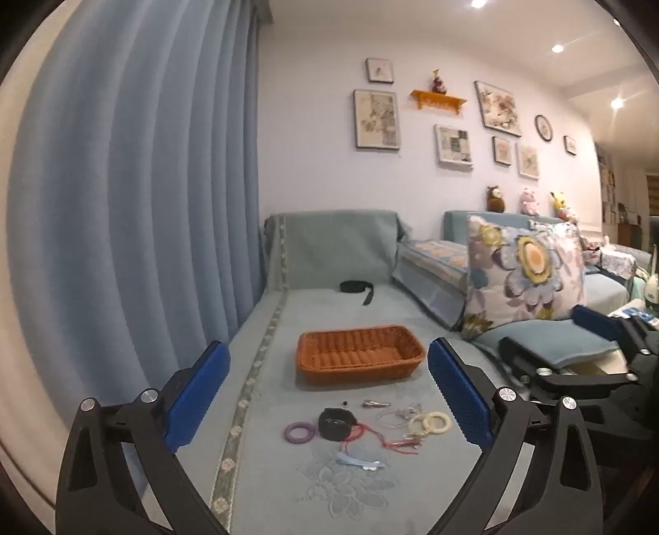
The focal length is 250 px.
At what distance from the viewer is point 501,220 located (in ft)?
5.12

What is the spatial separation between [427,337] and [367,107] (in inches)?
62.61

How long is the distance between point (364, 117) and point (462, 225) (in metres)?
1.02

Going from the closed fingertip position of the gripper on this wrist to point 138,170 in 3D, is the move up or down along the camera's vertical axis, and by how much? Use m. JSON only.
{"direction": "up", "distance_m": 0.246}

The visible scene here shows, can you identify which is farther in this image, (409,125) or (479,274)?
(409,125)

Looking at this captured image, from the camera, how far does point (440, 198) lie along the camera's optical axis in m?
1.64

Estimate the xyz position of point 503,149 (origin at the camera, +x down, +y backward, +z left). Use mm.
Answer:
(-1048, -1597, -1488)

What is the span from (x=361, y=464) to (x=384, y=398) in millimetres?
186

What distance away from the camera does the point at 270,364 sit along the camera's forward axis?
70.2 centimetres

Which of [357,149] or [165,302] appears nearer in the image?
[165,302]

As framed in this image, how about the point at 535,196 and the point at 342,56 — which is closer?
the point at 342,56

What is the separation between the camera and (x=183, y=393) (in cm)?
6.8

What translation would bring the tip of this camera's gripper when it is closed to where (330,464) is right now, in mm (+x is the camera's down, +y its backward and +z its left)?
(270, -185, -2)

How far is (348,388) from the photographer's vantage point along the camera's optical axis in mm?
536

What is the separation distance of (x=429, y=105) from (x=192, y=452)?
2.29 m

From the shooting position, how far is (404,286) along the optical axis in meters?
1.38

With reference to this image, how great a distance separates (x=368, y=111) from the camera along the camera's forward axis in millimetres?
1533

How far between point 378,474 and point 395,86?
2170mm

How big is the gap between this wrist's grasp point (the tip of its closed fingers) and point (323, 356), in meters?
0.55

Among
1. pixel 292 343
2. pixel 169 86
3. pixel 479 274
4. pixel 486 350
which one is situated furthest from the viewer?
pixel 292 343

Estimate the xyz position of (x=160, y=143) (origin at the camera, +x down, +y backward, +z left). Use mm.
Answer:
(-320, -468, 422)

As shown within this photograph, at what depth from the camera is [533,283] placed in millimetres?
594

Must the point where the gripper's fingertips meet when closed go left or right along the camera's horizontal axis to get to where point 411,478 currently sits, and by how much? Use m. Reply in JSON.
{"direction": "right", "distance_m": 0.120}

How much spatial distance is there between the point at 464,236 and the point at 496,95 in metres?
1.52

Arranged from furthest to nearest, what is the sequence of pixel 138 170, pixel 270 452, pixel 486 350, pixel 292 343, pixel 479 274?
1. pixel 292 343
2. pixel 479 274
3. pixel 486 350
4. pixel 138 170
5. pixel 270 452

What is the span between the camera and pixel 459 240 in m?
1.55

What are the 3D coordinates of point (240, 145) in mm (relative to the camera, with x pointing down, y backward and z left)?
(-599, -1036, 417)
